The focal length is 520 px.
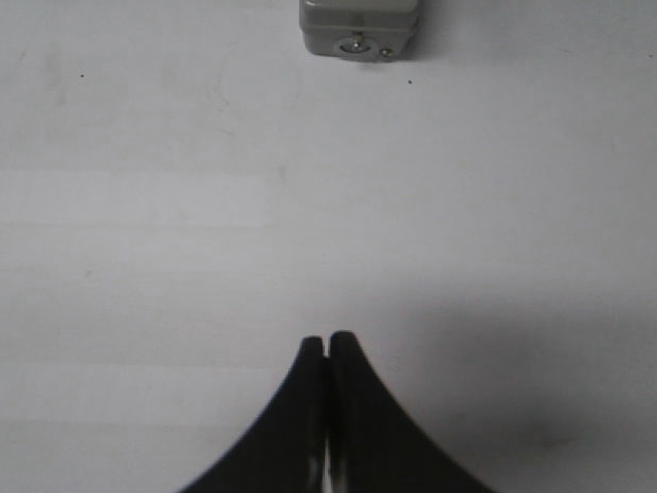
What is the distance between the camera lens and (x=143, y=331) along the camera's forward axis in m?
0.28

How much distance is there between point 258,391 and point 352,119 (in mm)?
157

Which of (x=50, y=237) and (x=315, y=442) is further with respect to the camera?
(x=50, y=237)

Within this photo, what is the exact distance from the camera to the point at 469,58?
29.7 centimetres

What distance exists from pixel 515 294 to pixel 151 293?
196 mm

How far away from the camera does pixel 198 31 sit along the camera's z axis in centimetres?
29.4

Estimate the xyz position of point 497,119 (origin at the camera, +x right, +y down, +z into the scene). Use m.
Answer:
(0.096, -0.072, 0.294)

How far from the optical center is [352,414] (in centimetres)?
8.3

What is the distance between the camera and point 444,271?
11.21 inches

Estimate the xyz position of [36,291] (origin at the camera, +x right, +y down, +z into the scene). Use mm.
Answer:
(-154, 24, 277)

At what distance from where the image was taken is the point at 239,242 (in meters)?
0.28

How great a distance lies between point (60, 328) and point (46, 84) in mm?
134

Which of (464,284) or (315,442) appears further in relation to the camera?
(464,284)

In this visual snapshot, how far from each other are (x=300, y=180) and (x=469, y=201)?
0.09 meters

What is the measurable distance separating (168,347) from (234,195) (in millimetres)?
88

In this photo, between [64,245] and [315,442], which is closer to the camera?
[315,442]

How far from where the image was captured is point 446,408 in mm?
278

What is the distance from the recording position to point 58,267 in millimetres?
279

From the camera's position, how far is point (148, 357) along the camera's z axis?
0.906 feet

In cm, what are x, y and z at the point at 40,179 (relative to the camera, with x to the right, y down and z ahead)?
(-15.6, -3.6, 28.3)

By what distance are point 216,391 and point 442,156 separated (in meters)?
0.18
